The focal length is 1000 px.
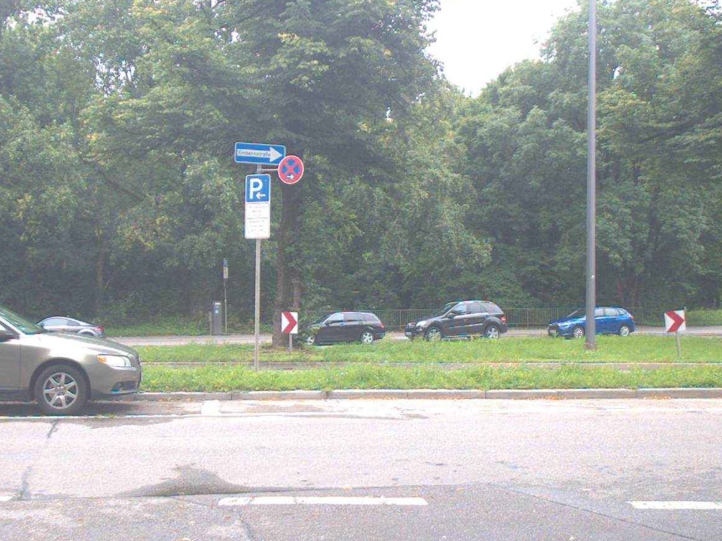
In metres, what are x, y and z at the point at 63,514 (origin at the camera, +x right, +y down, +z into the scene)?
(-2.12, 1.66, 6.96)

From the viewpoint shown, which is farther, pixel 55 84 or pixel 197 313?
pixel 197 313

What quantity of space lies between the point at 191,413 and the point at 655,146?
81.7ft

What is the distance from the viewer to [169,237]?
45.7 m

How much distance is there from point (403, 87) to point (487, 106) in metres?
40.3

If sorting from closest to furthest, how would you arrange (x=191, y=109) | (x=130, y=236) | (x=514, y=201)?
(x=191, y=109), (x=130, y=236), (x=514, y=201)

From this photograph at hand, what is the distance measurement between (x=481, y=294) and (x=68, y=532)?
5183cm

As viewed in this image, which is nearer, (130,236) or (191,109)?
(191,109)

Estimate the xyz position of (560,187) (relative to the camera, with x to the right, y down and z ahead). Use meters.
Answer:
(12.61, -5.00, 64.63)

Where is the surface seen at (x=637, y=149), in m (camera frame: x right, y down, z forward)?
(8.58, -3.59, 32.00)

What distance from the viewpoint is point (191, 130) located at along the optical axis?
2607 cm

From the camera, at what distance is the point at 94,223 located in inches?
1970

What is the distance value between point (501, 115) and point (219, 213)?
1902cm

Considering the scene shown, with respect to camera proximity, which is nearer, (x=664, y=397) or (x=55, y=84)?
(x=664, y=397)

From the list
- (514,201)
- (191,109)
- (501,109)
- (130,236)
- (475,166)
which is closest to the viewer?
(191,109)

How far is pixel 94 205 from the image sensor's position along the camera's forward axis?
152 ft

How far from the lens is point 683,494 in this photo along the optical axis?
825cm

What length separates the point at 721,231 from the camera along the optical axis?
58.7 metres

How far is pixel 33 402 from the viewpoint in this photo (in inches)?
487

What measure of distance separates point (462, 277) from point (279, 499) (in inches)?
1998

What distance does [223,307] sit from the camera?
174ft

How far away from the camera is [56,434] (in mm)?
11408

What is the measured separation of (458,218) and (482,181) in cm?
772
